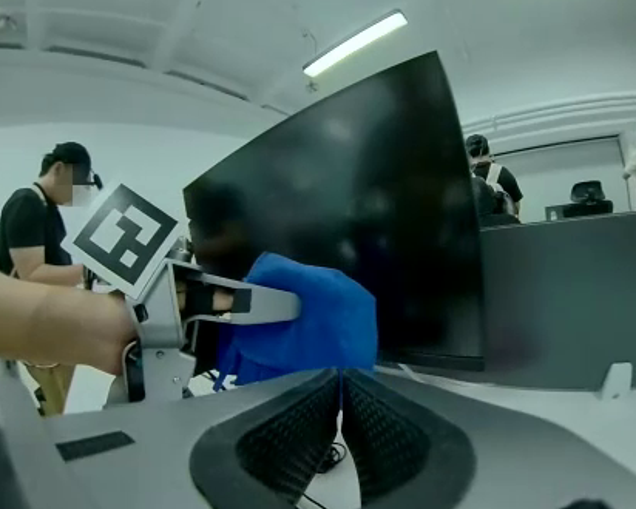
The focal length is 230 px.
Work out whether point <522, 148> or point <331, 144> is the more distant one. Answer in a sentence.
Point <522, 148> is the more distant one.
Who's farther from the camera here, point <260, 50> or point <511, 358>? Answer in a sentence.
Point <260, 50> is more distant.
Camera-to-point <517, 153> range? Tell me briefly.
Somewhere near 2.25m.
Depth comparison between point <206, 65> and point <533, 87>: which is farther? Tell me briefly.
Point <206, 65>, I'd say.
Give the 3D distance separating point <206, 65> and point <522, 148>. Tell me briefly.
About 4.13m.
